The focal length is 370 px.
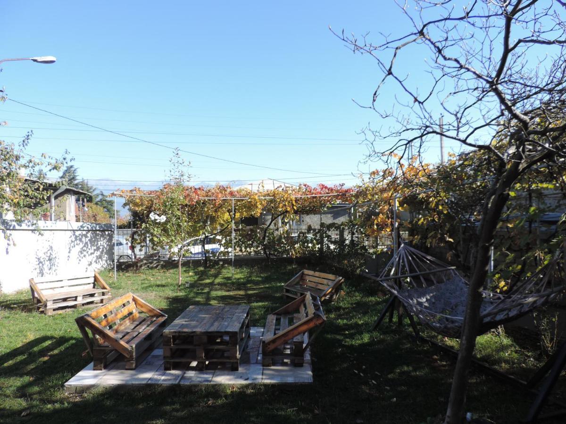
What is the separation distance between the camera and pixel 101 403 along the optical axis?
346cm

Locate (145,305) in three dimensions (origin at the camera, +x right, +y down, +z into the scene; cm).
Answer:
(-193, 132, 516)

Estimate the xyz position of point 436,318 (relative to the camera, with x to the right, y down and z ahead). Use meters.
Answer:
(1.59, 1.11, 3.82)

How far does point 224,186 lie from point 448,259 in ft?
25.4

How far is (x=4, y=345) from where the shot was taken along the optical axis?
4.96m

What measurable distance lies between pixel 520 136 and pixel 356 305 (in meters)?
5.27

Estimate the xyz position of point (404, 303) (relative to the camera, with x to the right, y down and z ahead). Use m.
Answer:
(1.38, 1.04, 4.17)

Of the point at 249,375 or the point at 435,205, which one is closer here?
the point at 249,375

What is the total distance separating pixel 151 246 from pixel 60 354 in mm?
7938

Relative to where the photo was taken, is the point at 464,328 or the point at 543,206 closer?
the point at 464,328

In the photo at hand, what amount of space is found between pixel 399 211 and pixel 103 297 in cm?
651

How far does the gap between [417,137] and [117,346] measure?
11.9 feet

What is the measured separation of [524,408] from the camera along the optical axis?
128 inches

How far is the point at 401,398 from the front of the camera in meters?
3.54

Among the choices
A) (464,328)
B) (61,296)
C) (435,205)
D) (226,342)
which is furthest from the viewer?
(61,296)

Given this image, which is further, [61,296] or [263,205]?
[263,205]

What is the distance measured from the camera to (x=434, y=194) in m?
5.52

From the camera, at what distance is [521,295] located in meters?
3.22

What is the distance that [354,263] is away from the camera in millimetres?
9609

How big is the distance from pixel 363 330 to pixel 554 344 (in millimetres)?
2295

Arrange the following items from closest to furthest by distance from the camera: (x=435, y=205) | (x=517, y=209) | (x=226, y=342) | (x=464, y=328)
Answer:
(x=464, y=328)
(x=517, y=209)
(x=226, y=342)
(x=435, y=205)

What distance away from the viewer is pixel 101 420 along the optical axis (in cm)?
316

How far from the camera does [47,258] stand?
9.52 meters
